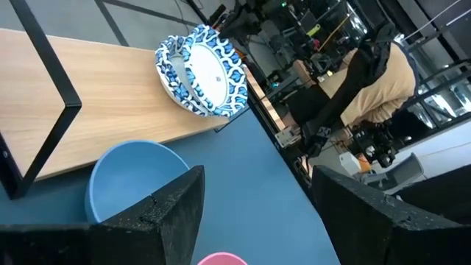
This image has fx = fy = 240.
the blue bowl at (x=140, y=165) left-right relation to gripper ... Left.
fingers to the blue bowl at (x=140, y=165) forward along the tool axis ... 21 centimetres.
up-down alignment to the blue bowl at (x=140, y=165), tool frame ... Down by 10 centimetres.
